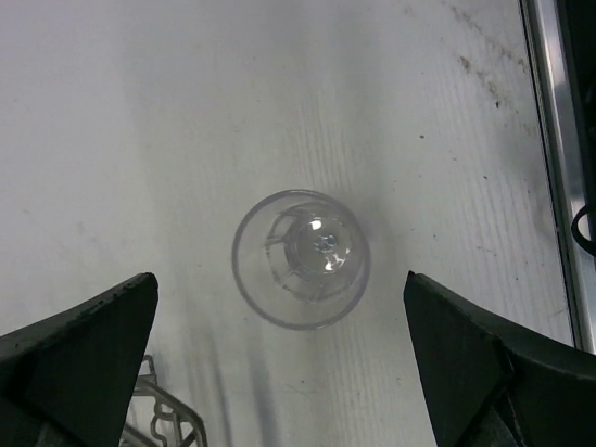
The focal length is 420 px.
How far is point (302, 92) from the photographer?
0.254 m

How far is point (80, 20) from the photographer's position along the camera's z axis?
28.8 centimetres

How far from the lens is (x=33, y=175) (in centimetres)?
30.5

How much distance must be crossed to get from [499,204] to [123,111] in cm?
24.3

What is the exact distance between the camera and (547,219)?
226mm

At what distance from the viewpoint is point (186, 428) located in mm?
283

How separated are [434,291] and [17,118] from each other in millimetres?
316

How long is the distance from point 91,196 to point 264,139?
0.131 metres

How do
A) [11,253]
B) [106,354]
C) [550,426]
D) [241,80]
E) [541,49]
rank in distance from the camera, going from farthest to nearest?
[11,253] > [241,80] > [541,49] > [106,354] > [550,426]

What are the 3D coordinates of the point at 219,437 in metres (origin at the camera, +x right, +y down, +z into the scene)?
(-0.053, 0.144, 0.280)

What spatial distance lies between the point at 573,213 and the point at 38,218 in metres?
0.344

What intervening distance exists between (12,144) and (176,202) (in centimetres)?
13.9

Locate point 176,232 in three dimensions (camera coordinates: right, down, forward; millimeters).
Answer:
(-80, 6, 280)

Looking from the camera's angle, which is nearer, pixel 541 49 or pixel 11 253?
pixel 541 49

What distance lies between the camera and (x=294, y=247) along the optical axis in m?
0.261

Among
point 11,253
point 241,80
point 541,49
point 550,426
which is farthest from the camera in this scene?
point 11,253

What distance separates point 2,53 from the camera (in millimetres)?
306

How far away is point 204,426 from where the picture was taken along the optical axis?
0.281 m

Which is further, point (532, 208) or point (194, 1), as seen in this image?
point (194, 1)

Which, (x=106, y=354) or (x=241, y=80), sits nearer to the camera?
(x=106, y=354)

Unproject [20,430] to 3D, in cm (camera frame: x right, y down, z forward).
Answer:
(-5.2, 3.9, 7.8)

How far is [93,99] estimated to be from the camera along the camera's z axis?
0.948ft

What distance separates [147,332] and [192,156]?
156mm
